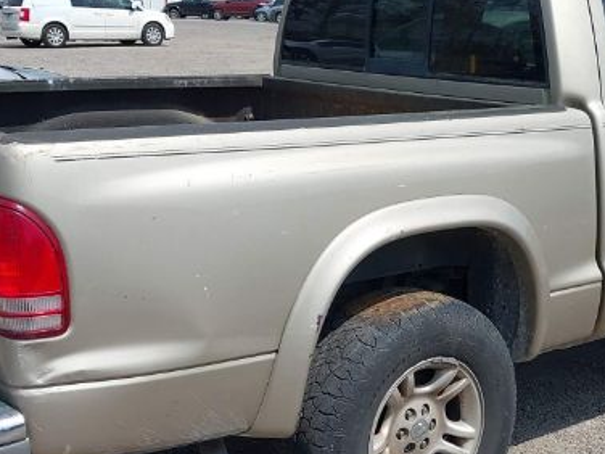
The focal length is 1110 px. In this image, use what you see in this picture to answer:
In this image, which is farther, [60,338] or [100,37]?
[100,37]

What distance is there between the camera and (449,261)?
12.4ft

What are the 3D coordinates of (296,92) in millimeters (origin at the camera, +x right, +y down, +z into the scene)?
(-22, -615, 5171)

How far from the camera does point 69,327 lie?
281cm

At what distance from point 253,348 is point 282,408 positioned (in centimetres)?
21

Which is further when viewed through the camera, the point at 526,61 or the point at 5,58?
the point at 5,58

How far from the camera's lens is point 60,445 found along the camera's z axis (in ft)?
9.46

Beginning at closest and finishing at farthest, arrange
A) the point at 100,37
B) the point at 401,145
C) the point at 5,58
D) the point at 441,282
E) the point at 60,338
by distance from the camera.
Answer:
the point at 60,338 → the point at 401,145 → the point at 441,282 → the point at 5,58 → the point at 100,37

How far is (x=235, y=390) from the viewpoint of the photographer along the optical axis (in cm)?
308

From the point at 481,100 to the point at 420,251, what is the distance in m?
0.84

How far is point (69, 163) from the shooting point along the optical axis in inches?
109

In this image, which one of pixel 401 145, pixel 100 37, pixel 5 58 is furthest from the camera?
pixel 100 37

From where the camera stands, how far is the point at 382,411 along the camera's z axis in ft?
11.3

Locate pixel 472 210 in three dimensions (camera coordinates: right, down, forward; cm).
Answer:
(53, -5, 346)

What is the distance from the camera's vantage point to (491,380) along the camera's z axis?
3.59m

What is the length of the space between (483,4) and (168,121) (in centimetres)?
150

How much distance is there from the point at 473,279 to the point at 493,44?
946 millimetres

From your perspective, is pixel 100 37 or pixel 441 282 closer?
pixel 441 282

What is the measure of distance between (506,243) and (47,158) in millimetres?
1599

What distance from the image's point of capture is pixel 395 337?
3.29 meters

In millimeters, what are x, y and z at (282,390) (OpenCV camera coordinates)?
(-56, 462, 3144)

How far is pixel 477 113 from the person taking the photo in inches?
144

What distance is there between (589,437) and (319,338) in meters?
1.71
